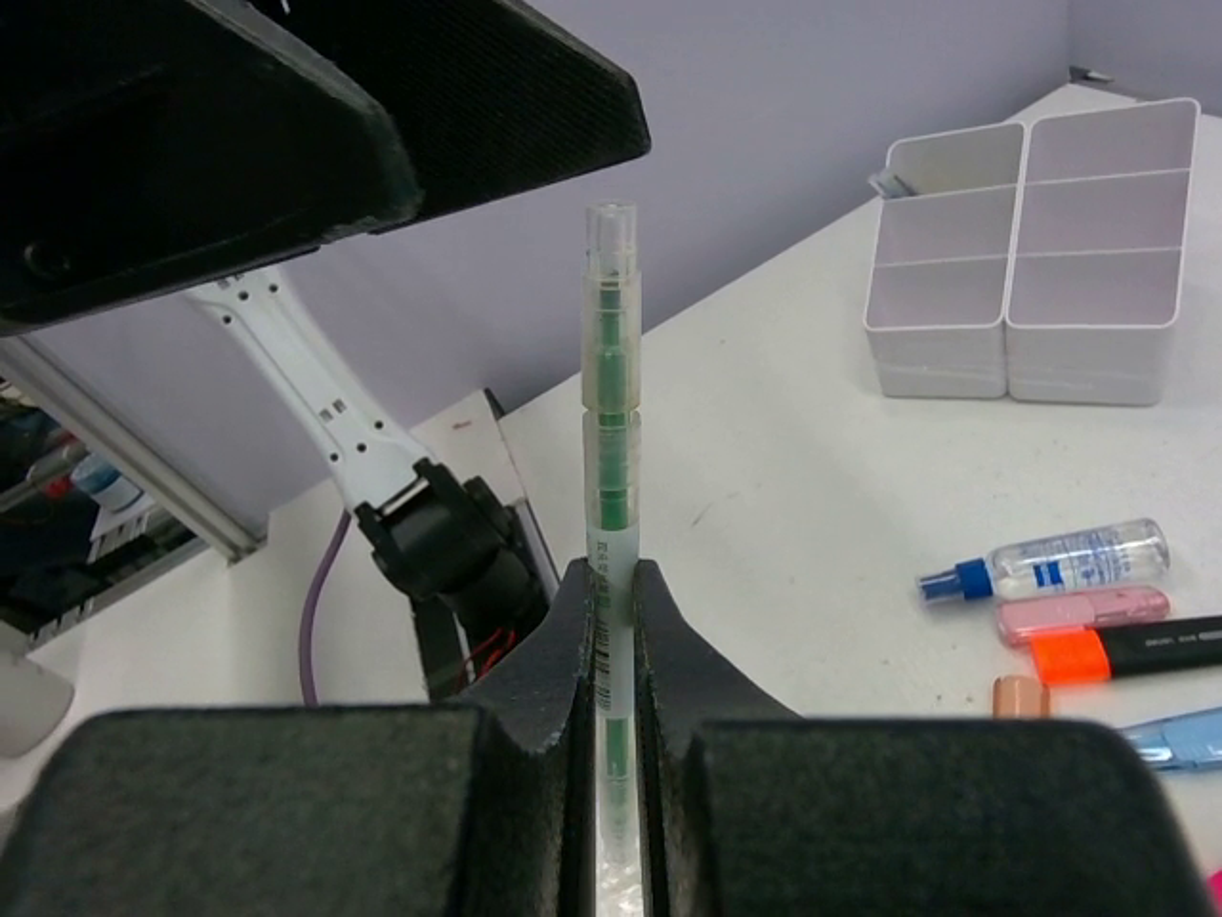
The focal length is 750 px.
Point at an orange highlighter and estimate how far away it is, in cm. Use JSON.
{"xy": [1072, 658], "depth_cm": 39.3}
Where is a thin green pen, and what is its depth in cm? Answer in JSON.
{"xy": [613, 277], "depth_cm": 11.1}
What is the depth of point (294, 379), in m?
0.473
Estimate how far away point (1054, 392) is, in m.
0.515
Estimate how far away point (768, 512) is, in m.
0.560
